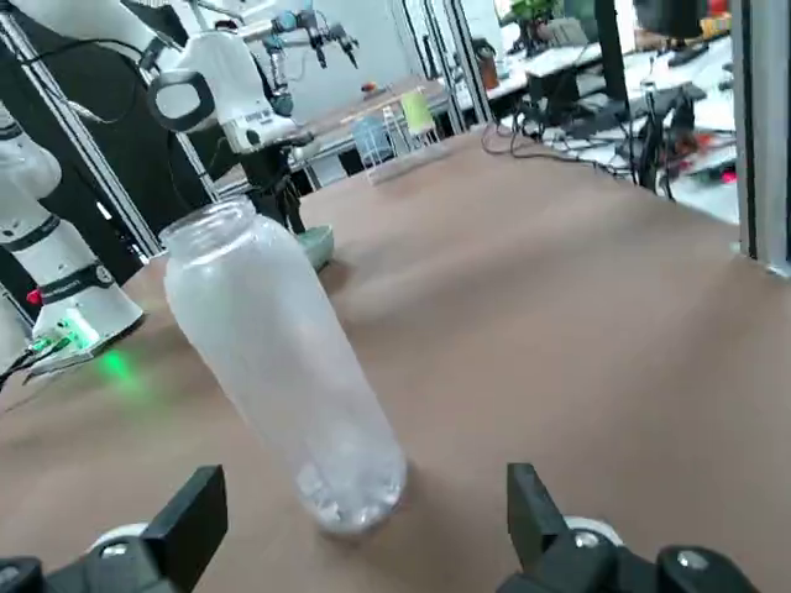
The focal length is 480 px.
(1) How wide is the bottle @ [291, 358] from the gripper's point of view (inches)? Roughly is fine. Digits only.
Solution: 3
(2) I'd like the real length of the bottle @ [291, 358], please. In inches, please. Roughly is fine. Digits only.
Solution: 9
